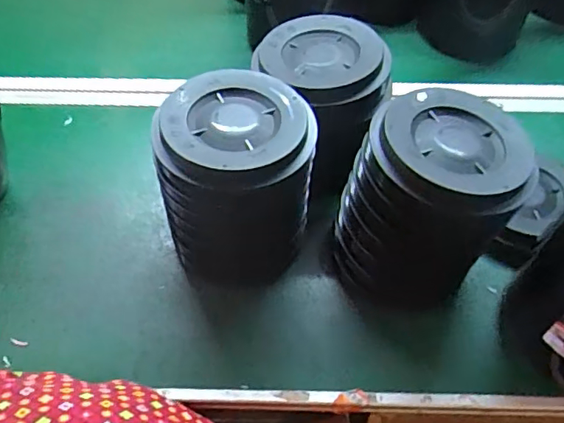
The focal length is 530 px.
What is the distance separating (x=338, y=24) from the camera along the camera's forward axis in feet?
1.612

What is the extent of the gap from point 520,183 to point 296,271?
0.207 meters

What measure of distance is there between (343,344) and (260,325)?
2.81 inches

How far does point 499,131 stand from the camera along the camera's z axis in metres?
0.397

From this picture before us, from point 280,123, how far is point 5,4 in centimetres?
87.7

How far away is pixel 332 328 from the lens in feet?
1.471

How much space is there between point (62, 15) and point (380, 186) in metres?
0.873

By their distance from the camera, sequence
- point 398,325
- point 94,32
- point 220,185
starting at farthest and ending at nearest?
point 94,32 > point 398,325 > point 220,185

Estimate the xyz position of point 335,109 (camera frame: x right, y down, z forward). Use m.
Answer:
(0.050, -0.096, 0.495)

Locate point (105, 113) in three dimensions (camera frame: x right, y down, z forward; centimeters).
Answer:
(-19.9, -11.0, 59.8)

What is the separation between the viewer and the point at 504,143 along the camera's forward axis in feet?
1.283

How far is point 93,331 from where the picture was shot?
43.9 centimetres

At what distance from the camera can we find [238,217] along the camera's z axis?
40.6 cm

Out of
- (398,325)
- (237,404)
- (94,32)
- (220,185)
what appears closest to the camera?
(220,185)

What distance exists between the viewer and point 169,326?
444mm

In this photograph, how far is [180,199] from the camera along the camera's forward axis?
1.291ft

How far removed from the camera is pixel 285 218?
415mm

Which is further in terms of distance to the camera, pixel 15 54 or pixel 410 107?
pixel 15 54

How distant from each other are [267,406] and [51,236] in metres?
0.258

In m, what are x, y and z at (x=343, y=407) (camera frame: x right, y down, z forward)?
(0.047, 0.152, 0.409)

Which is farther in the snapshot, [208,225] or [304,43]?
[304,43]

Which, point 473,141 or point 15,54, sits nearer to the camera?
point 473,141

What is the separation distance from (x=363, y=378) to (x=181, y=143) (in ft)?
0.761
